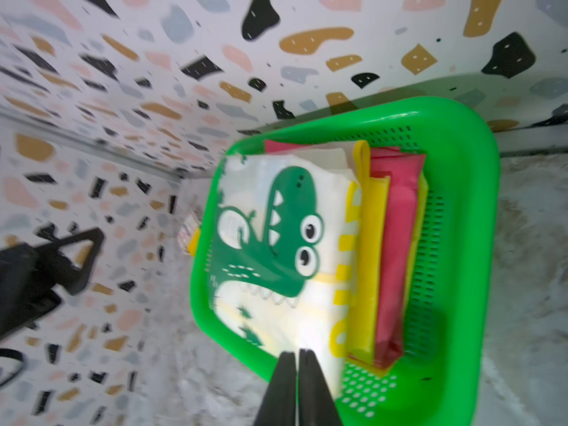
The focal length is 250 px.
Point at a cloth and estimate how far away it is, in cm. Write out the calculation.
Pixel: (286, 217)
Opposite edges: (272, 355), (294, 155)
Span in pixels = √((294 - 272)² + (355 - 155)²) = 201 px
Physical span ≈ 18.8 cm
Distance from the camera = focal length × physical span / span in pixels = 250 × 18.8 / 201 = 23.4 cm
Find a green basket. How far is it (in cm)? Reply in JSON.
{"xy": [413, 407], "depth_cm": 18.5}
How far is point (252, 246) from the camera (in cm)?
26.9
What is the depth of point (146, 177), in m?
0.734
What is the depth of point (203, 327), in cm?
34.9
